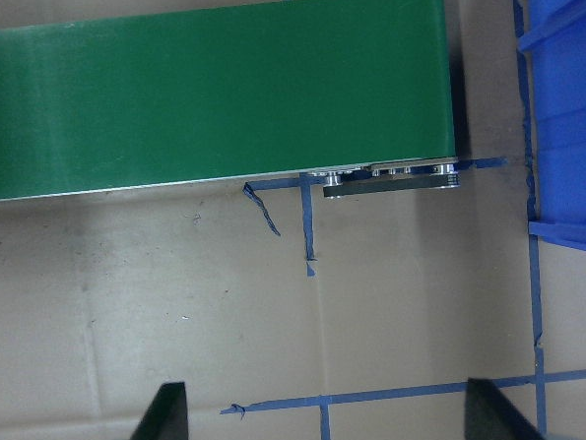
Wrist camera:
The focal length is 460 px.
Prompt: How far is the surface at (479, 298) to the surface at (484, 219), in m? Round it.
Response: About 0.09 meters

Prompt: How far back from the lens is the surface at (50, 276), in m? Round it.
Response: About 0.49 meters

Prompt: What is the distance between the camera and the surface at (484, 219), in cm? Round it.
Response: About 49 centimeters

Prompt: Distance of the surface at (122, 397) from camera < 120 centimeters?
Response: Yep

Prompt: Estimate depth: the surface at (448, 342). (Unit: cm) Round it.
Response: About 50 centimeters

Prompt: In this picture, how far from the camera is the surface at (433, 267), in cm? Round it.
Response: About 49 centimeters

